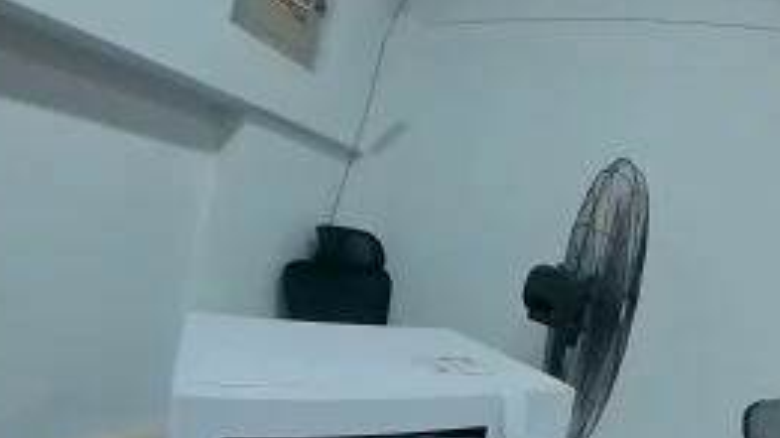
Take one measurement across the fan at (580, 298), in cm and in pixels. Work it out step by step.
Physical size ≈ 30.8 cm
Endpoints: (524, 285), (631, 310)
Size in pixels = √((631 - 524)² + (310 - 285)²) = 110 px
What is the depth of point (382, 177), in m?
1.929
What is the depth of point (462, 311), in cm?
175.1
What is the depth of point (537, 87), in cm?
170.5
